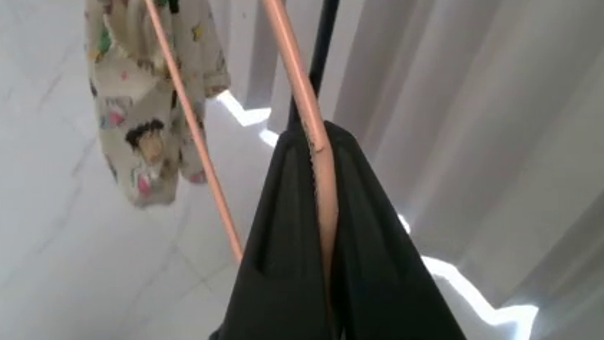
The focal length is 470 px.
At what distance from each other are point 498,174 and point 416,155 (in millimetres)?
221

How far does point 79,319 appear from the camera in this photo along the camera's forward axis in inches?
44.93

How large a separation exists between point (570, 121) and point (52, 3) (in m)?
1.956

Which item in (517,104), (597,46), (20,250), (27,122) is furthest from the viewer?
(27,122)

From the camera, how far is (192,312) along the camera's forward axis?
1.202m

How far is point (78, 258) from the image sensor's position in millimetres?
1242

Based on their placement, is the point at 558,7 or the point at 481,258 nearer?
the point at 558,7

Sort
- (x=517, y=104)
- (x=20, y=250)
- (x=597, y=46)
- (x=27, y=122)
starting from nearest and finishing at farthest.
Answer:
1. (x=597, y=46)
2. (x=517, y=104)
3. (x=20, y=250)
4. (x=27, y=122)

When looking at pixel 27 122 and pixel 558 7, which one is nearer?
pixel 558 7

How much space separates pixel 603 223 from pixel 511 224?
20.4cm

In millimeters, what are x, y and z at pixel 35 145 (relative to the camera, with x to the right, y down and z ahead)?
(-872, -80, 1453)

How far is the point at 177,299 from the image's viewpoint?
1.218 m

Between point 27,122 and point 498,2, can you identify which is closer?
point 498,2

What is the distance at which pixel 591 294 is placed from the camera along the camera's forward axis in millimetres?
1083

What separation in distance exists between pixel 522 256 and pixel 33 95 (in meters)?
1.620

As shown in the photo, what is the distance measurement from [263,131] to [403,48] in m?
0.616

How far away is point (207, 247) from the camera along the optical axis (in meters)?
1.324

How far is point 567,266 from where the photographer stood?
112.2 centimetres

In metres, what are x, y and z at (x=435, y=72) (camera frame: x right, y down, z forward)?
(0.313, -0.233, 1.113)

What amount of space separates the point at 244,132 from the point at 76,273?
0.689 metres

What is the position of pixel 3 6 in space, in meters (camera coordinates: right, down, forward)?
(-1.264, -0.692, 1.841)

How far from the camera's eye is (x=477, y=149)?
3.692ft

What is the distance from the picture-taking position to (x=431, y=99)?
116.0 cm
